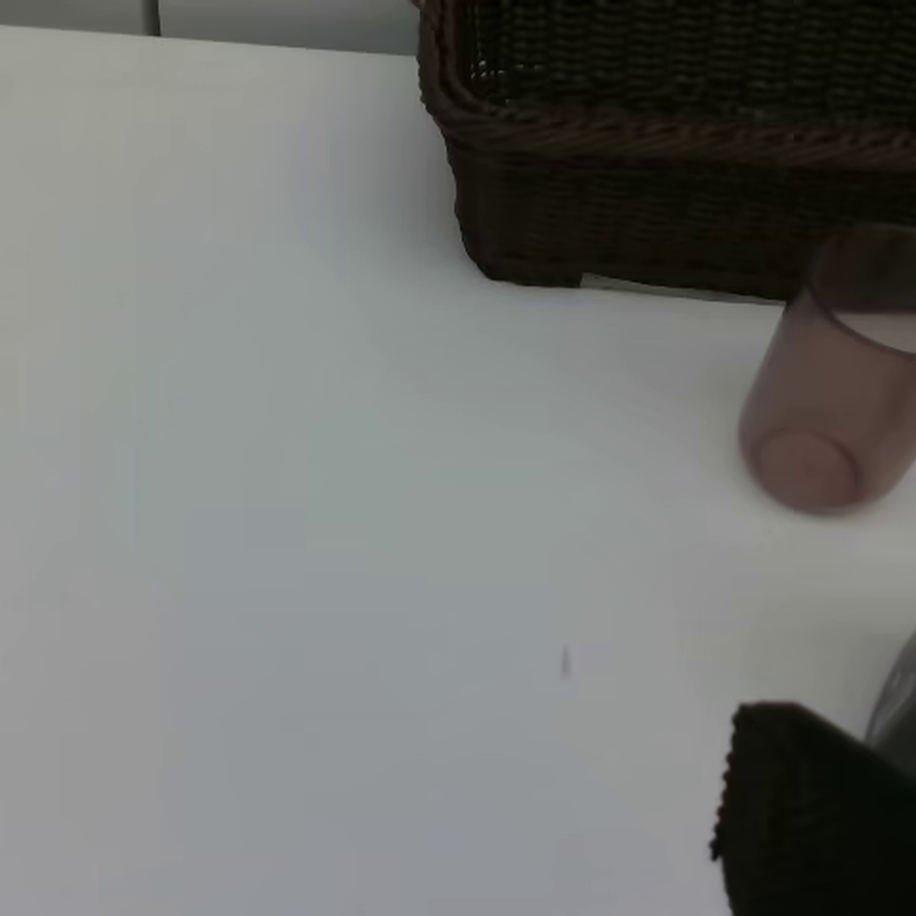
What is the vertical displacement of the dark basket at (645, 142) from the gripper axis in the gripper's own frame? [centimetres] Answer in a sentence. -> Aligning the fingers with the dark basket, as seen in the wrist camera, takes a vertical move of 1.5 centimeters up.
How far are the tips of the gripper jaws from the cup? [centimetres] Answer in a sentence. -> The cup lies roughly 34.8 centimeters from the fingertips.
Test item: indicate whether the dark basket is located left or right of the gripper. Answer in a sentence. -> In the photo, the dark basket is found to the right of the gripper.
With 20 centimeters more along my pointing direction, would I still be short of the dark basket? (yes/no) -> Yes
